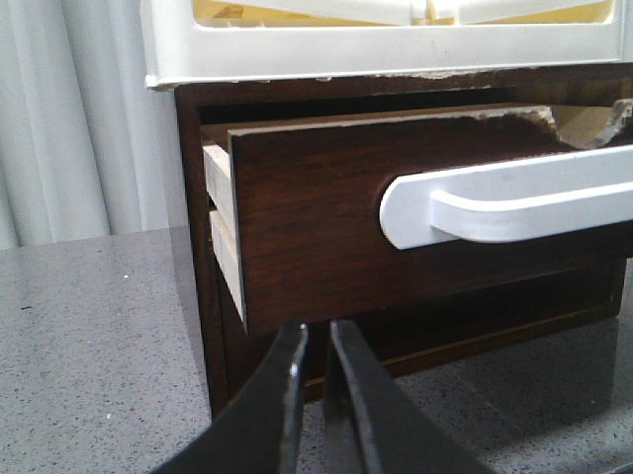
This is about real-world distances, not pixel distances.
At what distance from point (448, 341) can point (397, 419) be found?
0.30 meters

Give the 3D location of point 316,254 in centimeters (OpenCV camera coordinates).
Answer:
(0.0, 1.4, 18.2)

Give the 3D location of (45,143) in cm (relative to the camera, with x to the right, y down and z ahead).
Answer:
(-38.3, -10.4, 69.6)

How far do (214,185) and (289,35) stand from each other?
0.10 meters

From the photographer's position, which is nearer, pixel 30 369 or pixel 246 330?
pixel 246 330

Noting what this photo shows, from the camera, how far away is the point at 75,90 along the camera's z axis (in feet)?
2.28

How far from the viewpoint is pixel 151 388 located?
1.171 ft

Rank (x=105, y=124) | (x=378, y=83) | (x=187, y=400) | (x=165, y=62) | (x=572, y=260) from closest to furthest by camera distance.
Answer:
(x=572, y=260) < (x=165, y=62) < (x=378, y=83) < (x=187, y=400) < (x=105, y=124)

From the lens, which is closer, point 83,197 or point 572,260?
point 572,260

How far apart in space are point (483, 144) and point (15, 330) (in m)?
0.46

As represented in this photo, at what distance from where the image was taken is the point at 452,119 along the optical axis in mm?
186

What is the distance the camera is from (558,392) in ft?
1.07

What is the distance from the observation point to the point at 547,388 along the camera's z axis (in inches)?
12.99

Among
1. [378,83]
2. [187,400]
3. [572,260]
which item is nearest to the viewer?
[572,260]

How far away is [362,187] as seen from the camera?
0.18 m

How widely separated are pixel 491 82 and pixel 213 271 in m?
0.21

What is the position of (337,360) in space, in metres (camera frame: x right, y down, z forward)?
(0.004, 0.027, 0.093)

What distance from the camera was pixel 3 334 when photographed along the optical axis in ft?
1.49

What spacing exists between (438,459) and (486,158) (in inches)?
5.94

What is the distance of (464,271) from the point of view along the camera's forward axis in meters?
0.20

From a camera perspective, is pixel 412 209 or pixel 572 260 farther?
pixel 572 260

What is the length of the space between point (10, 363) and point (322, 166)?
1.210 feet

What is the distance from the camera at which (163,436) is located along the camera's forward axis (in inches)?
12.06
